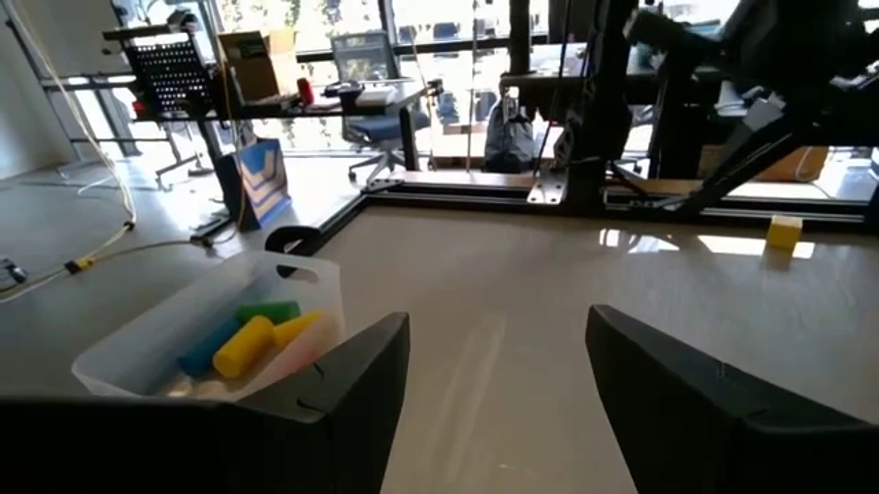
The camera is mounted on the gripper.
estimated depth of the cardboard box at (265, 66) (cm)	224.1
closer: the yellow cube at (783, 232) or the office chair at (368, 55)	yellow cube
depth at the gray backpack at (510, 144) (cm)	308.7
